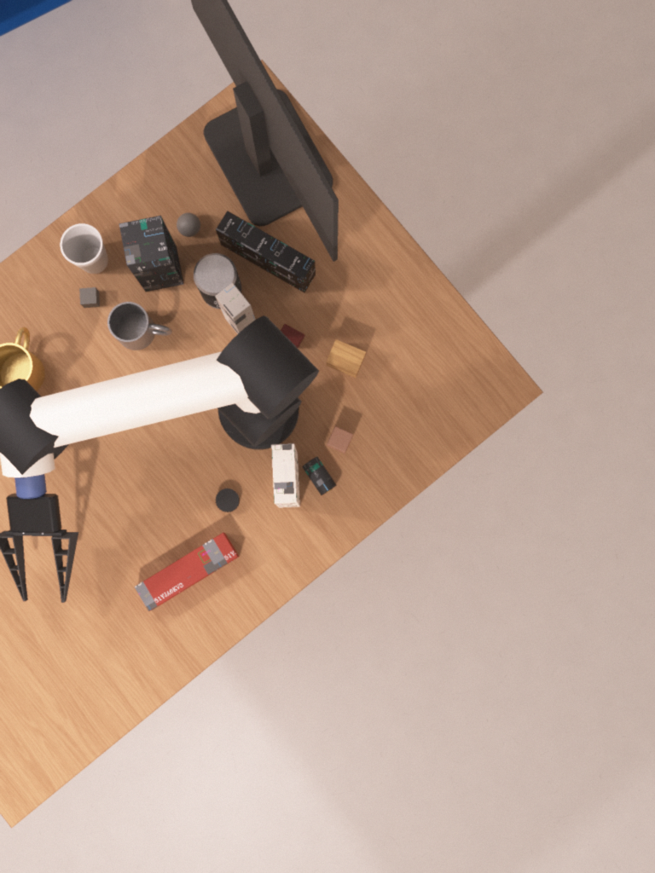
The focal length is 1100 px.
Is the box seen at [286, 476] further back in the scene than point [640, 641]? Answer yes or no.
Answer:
no
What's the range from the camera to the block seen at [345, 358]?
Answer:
Looks like 1.92 meters.
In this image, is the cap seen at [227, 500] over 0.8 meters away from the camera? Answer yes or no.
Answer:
yes
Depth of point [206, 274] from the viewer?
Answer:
Close to 1.87 meters.
